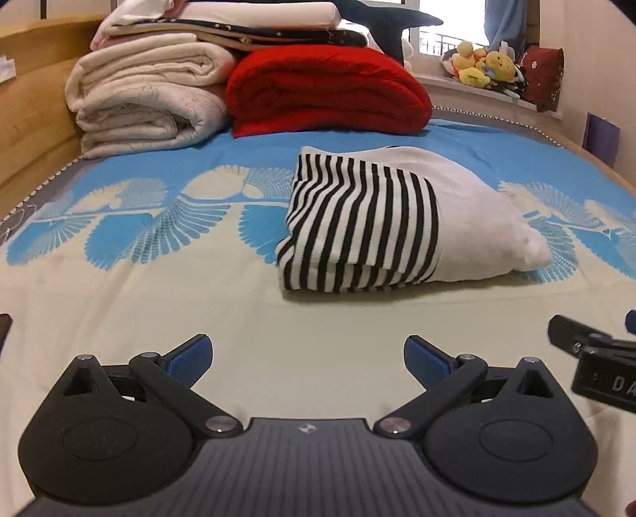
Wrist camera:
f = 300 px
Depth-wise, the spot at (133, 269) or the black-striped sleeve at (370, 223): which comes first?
black-striped sleeve at (370, 223)
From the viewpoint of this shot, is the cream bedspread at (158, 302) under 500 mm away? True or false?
true
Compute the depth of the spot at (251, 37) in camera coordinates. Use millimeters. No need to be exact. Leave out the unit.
677
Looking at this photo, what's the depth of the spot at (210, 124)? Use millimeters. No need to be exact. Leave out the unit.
730
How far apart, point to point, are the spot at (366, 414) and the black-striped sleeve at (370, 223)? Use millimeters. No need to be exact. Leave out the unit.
169
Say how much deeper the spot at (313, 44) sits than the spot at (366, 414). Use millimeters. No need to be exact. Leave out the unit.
503
